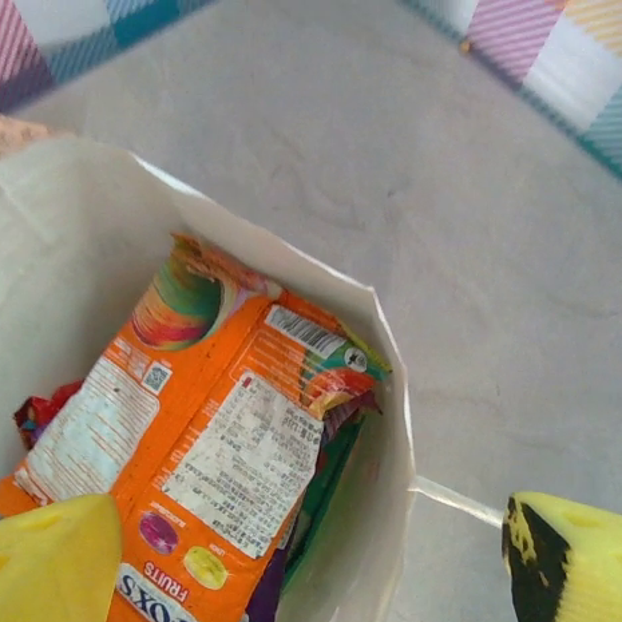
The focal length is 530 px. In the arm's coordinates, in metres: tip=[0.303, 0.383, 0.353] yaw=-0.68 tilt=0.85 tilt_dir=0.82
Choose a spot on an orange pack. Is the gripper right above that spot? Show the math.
Orange pack: at (194, 420)
Going straight down, the gripper lands at: (288, 530)
Gap right in the picture ≈ -0.039 m
Gap up in the picture ≈ 0.043 m
Picture right, in the arm's axes = (cos(yaw), sin(yaw)) = (cos(-0.68), sin(-0.68)) = (0.778, -0.629)
Picture up, in the arm's axes = (-sin(yaw), cos(yaw)) = (0.629, 0.778)
Move = gap right · picture right + gap up · picture up = -0.039 · (0.778, -0.629) + 0.043 · (0.629, 0.778) = (-0.003, 0.058) m
Goal = tip + move = (0.303, 0.383) + (-0.003, 0.058) = (0.300, 0.441) m
Distance to move = √((-0.003)² + 0.058²) = 0.058 m
Lined up (within 0.02 m)? 0.058 ≥ 0.02, so no
